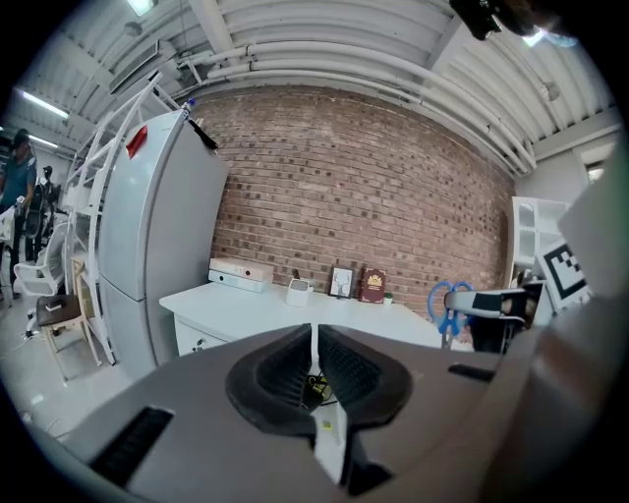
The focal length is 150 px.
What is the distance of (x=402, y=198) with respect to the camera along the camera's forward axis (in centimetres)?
99.1

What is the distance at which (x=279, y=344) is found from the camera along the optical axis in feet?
0.240

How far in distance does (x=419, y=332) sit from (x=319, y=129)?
1479mm

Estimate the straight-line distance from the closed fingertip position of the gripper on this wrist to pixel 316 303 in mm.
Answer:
701

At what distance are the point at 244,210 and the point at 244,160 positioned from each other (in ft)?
1.366

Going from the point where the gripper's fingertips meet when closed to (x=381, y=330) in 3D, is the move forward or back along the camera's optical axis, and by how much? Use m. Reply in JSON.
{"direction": "forward", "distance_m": 0.433}

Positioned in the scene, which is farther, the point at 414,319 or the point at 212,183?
the point at 212,183

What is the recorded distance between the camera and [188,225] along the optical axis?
2.179ft

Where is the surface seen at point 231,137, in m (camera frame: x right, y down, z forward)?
(-0.707, -0.981, 0.982)

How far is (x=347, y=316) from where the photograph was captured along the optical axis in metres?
0.649

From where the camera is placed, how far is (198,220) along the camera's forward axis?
2.423ft

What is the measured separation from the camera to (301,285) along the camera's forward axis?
0.788 meters

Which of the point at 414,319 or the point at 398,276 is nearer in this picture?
the point at 414,319

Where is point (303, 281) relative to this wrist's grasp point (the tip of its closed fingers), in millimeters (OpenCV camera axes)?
(-69, 109, 687)

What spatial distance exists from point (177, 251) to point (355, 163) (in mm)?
1270

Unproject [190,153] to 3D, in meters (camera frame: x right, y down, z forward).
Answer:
(-0.623, -0.493, 0.533)

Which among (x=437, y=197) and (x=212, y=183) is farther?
(x=437, y=197)

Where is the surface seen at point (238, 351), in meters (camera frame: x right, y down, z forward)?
(-0.038, 0.050, 0.061)

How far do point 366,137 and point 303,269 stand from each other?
3.803 ft

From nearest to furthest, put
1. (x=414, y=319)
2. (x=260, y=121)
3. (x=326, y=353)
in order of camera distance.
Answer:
1. (x=326, y=353)
2. (x=414, y=319)
3. (x=260, y=121)

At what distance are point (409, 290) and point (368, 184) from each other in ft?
2.793

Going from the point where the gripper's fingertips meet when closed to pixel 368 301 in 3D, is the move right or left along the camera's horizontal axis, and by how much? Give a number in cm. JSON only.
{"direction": "right", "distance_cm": 33.8}

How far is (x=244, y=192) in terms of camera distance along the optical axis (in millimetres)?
986

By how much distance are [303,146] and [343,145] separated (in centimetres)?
30.8

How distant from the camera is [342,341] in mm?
78

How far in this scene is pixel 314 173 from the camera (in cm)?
98.6

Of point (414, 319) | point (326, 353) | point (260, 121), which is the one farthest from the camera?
point (260, 121)
